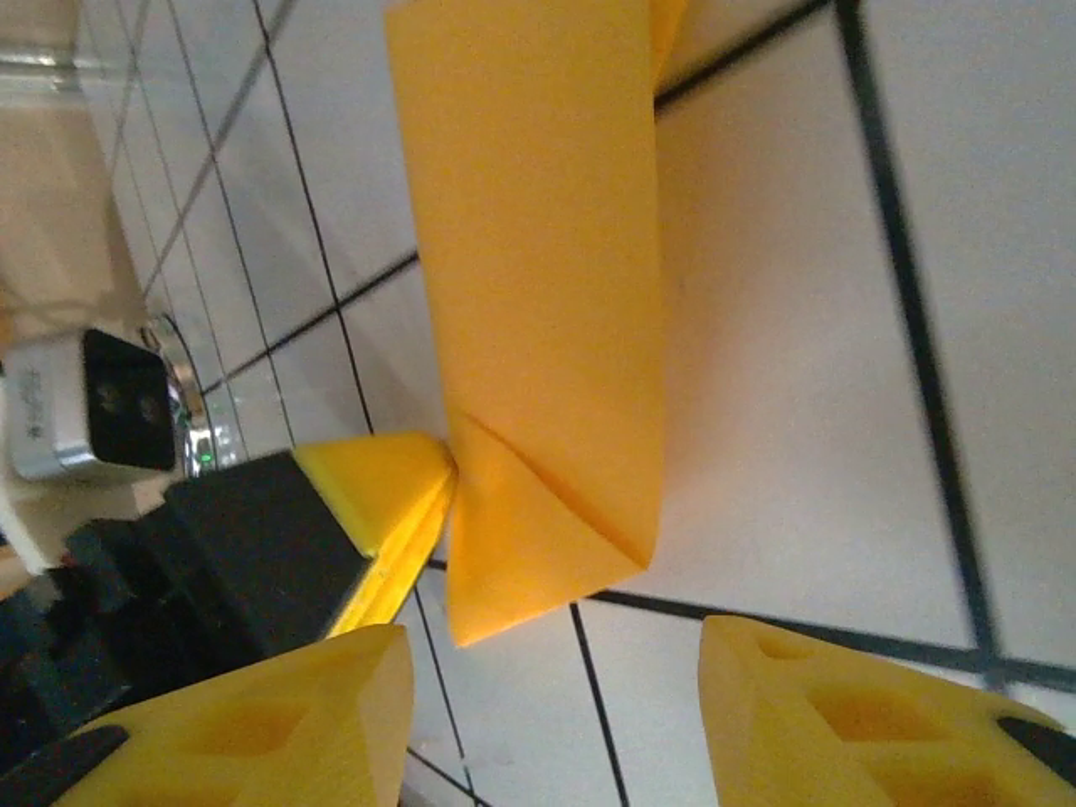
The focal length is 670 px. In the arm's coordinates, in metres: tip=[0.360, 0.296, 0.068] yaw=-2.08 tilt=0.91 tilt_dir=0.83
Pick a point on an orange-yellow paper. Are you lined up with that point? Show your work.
Orange-yellow paper: at (525, 96)
Going straight down, the gripper lands at: (767, 543)
Gap right in the image ≈ -0.056 m
Gap up in the image ≈ 0.083 m
Image right, in the arm's axes = (cos(yaw), sin(yaw)) = (cos(-2.08), sin(-2.08)) = (-0.487, -0.873)
Image up, in the arm's axes = (-sin(yaw), cos(yaw)) = (0.873, -0.487)
Move = gap right × image right + gap up × image up = -0.056 × (-0.487, -0.873) + 0.083 × (0.873, -0.487) = (0.100, 0.008) m
New position = tip + move = (0.360, 0.296) + (0.100, 0.008) = (0.460, 0.304) m
Length of the move = √(0.100² + 0.008²) = 0.100 m
Lined up (within 0.02 m)? 0.100 ≥ 0.02, so no
